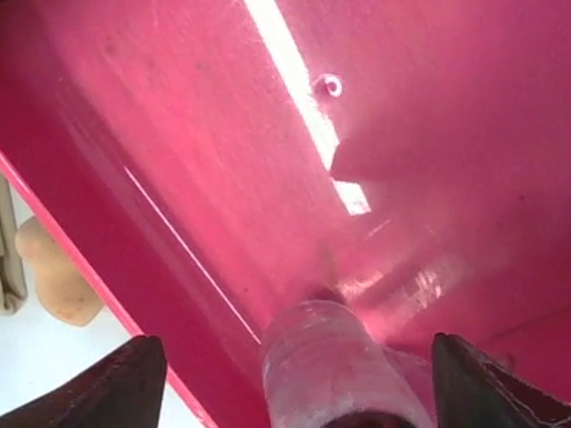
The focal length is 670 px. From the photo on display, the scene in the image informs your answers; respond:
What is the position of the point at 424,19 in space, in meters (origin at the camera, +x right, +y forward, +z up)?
(0.034, 0.168, 0.048)

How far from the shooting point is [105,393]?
4.13 inches

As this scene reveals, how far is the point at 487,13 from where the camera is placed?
0.16 m

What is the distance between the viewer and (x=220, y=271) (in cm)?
21.7

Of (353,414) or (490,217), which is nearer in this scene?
(353,414)

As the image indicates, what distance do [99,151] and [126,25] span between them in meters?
0.04

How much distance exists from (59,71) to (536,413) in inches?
6.75

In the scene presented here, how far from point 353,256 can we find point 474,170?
1.73 inches

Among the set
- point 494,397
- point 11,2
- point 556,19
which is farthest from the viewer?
point 11,2

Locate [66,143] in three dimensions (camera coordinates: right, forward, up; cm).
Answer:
(-6.7, 20.8, 2.1)

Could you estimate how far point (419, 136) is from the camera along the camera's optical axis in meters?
0.18

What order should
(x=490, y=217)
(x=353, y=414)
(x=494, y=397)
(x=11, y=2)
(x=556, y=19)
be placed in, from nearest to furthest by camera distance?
(x=494, y=397) < (x=353, y=414) < (x=556, y=19) < (x=490, y=217) < (x=11, y=2)

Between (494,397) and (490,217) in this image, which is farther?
(490,217)

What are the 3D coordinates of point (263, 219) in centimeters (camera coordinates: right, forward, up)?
(-0.6, 20.4, -0.2)

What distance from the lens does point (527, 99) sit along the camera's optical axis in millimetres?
165

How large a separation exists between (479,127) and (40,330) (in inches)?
10.54

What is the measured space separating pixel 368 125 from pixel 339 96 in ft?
0.04

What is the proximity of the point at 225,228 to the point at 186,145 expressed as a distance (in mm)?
28

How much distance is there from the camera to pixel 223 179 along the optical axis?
204mm

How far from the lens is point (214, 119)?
0.20 m

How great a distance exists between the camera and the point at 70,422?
91mm

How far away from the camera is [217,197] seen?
0.21m

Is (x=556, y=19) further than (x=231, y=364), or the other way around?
(x=231, y=364)
